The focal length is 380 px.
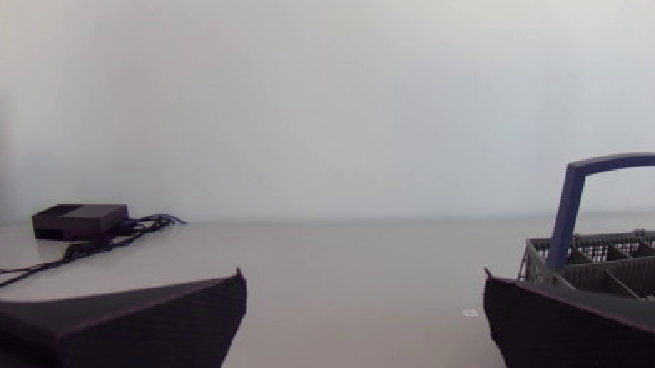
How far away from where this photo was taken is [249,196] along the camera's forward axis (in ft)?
2.700

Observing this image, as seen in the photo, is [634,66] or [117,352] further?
[634,66]

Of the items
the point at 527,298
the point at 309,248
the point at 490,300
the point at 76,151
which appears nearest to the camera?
the point at 527,298

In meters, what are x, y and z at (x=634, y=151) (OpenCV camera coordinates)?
(0.775, -0.087, 0.732)

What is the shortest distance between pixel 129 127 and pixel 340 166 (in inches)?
20.01

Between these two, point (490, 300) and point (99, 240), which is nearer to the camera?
point (490, 300)

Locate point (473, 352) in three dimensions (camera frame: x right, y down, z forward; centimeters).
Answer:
(15.0, 17.7, 34.8)

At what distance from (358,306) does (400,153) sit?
0.403m

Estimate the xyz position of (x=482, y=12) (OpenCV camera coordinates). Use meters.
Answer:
(0.322, -0.369, 0.702)

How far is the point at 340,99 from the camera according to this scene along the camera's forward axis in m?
0.766

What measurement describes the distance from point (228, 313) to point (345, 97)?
70.5cm

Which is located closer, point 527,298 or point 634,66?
point 527,298

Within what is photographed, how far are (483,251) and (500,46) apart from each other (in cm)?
44.0

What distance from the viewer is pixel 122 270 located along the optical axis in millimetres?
579

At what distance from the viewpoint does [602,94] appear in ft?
2.336

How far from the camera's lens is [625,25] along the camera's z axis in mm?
665

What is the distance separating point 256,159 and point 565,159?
2.309ft

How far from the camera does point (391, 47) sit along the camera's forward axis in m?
0.734

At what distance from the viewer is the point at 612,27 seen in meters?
0.672

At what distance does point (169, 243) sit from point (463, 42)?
2.390ft

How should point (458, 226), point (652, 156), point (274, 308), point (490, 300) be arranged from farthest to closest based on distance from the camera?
1. point (458, 226)
2. point (274, 308)
3. point (652, 156)
4. point (490, 300)

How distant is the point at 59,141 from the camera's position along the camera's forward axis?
32.67 inches

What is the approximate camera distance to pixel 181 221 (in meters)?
0.845
